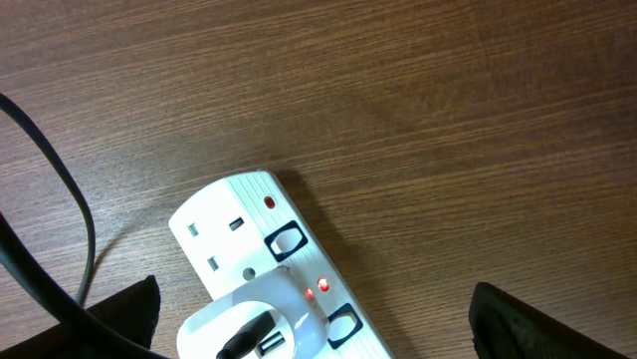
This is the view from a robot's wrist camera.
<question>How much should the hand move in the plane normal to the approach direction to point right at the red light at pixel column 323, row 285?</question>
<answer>To center the red light at pixel column 323, row 285 on the tool axis, the gripper moves 0.4 centimeters to the right and 5.5 centimeters down.</answer>
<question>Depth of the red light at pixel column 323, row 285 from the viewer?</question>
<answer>From the lens, the red light at pixel column 323, row 285 is about 17.6 centimeters away.</answer>
